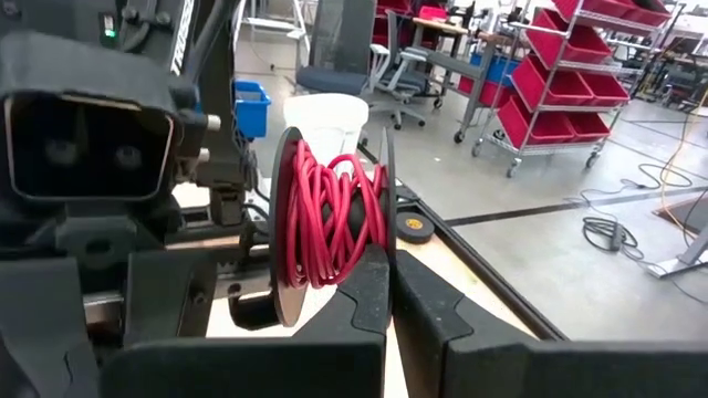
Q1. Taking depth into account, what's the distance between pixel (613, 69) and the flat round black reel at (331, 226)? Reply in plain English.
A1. Roughly 3.69 metres.

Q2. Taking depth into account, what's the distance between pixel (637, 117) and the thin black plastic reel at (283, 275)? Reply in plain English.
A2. Roughly 6.49 metres.

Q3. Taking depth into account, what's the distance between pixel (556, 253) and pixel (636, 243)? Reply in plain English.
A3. Roughly 0.66 metres.

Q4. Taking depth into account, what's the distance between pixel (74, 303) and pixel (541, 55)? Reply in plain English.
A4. Roughly 3.17 metres.

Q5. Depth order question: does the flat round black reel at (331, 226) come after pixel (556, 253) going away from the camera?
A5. no

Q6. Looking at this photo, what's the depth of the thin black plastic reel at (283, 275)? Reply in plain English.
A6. Close to 0.12 metres.

